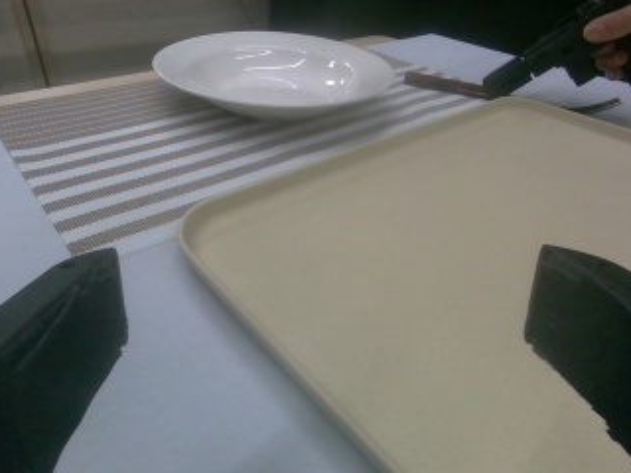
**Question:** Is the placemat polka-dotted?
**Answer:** No, it's striped

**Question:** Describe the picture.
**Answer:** A gripper's dark jaws are over a table with a beige tray, a striped placemat and a white dish, while a hand holds a dark object at the upper right.

**Question:** Which one's further back, point x=58, y=44 or the tray near x=259, y=257? Answer in a sentence.
**Answer:** Seen from the camera, of point x=58, y=44 and the tray near x=259, y=257 the further one is point x=58, y=44.

**Question:** Point x=91, y=444 is how far from the tray near x=259, y=257? No need to be exact. Answer in a sentence.
**Answer:** Taking depth into account, the tray near x=259, y=257 and point x=91, y=444 are 111 millimeters apart.

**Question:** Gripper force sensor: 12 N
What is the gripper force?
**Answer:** 12 N

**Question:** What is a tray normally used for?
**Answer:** Carrying food and dishes

